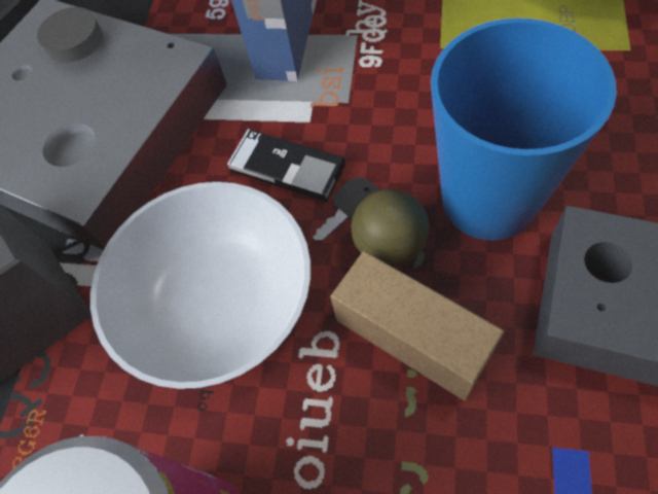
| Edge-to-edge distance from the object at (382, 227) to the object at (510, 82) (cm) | 1.5 |
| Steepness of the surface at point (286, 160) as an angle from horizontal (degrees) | 0 |
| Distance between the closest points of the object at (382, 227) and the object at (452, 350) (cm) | 0.4 |
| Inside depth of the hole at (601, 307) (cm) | 0.5 |
